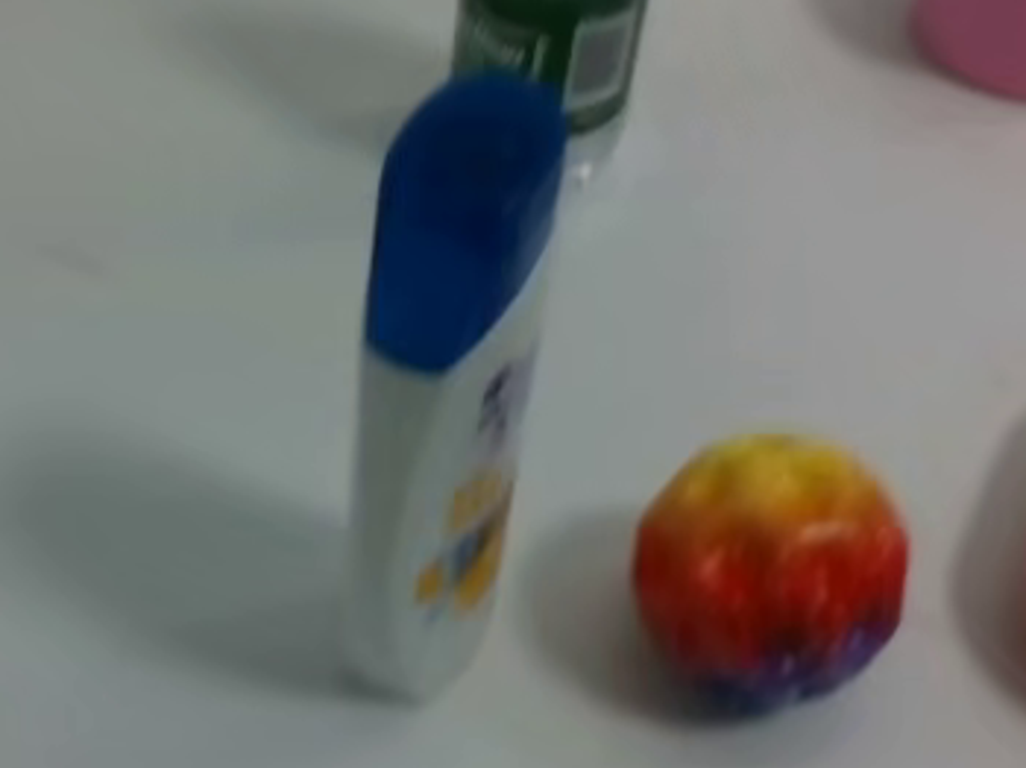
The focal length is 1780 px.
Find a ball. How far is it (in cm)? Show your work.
Pixel: (772, 552)
Endpoints: (675, 665), (868, 472)
Size in the image = √((868 − 675)² + (665 − 472)²) = 273 px
Actual size ≈ 6.6 cm
Depth = focal length × actual size ÷ size in the image = 1780 × 6.6 ÷ 273 = 43.0 cm
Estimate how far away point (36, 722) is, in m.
0.450
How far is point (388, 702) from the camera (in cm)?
45.9
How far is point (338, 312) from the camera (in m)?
0.553
